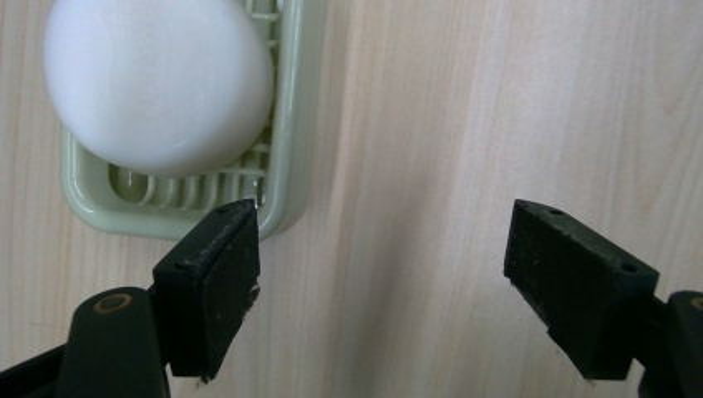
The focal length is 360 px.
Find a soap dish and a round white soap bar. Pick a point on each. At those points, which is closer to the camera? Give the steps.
Soap dish: at (125, 203), depth: about 13.7 cm
Round white soap bar: at (159, 68), depth: about 10.3 cm
Compare the depths: 10.3 < 13.7
Answer: round white soap bar
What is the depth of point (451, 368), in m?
0.16
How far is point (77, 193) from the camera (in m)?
0.13
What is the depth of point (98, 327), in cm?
5.9
